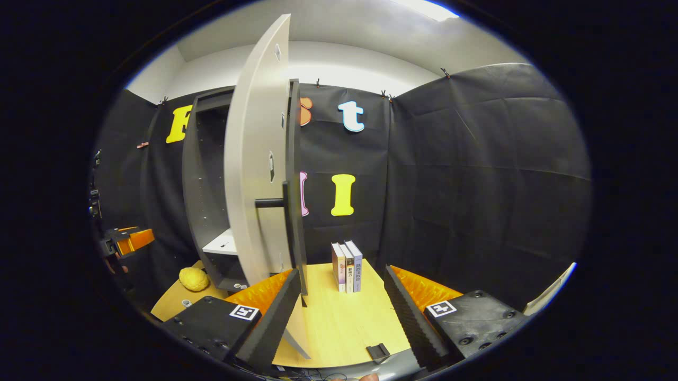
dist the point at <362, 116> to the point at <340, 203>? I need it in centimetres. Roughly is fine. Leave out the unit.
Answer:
90
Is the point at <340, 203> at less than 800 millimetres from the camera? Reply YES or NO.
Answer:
NO
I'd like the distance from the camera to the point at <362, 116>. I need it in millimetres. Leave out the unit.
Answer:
1348
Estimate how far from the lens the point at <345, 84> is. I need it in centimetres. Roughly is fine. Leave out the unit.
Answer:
126
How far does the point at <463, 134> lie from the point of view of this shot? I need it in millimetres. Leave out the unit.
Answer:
751
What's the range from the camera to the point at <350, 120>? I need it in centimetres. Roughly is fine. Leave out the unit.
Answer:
132
